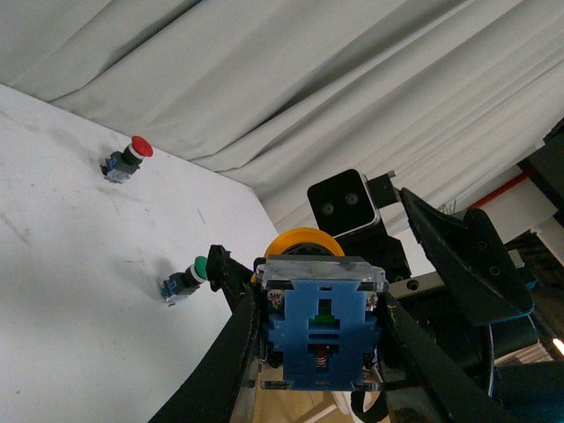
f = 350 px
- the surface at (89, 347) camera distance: 35.3cm
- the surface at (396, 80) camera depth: 81.5cm
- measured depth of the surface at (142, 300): 45.2cm
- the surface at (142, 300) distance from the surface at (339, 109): 62.3cm
